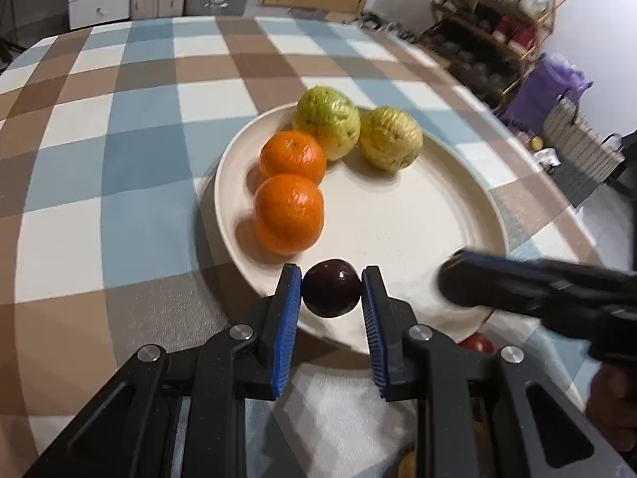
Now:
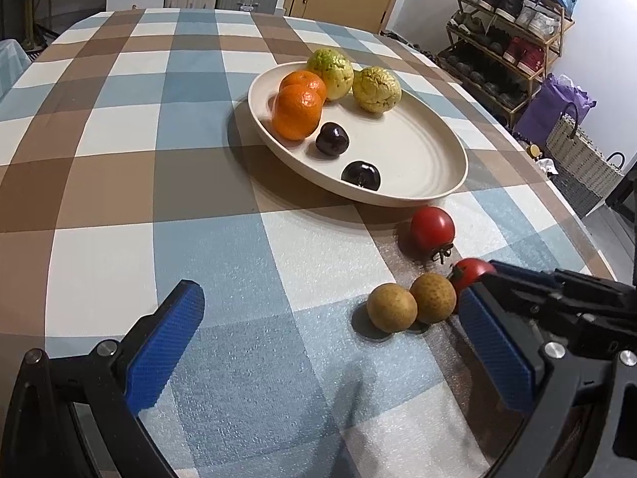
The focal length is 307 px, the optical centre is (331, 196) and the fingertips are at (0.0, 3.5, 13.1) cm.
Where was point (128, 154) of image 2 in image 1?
[71, 297]
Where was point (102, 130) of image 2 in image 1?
[36, 254]
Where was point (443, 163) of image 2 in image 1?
[474, 232]
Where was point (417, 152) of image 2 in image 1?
[444, 221]
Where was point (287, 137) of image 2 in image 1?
[276, 253]
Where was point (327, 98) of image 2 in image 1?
[323, 159]
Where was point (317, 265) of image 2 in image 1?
[324, 426]
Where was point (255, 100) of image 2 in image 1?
[227, 182]
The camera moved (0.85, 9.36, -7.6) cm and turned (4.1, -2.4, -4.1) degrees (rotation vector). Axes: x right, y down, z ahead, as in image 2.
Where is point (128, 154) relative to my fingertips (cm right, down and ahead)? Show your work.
In image 1: (71, 297)
Lens distortion: too large to triangulate
Depth by eye: about 20.6 cm
Right of the camera: about -16.4 cm
Down from the camera: about -3.4 cm
Offset = (right, down, depth) - fingertips = (-16.4, -3.4, 20.6) - (0.0, 3.5, 13.1) = (-16.4, -6.9, 7.5) cm
Would closing now pinch that exact spot? no
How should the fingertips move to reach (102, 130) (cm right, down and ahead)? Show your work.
In image 1: (36, 254)
Lens distortion: too large to triangulate
Depth by eye: about 21.3 cm
Right of the camera: about -20.5 cm
Down from the camera: about -5.8 cm
Offset = (right, down, depth) - fingertips = (-20.5, -5.8, 21.3) - (0.0, 3.5, 13.1) = (-20.5, -9.3, 8.2) cm
Would closing now pinch that exact spot? no
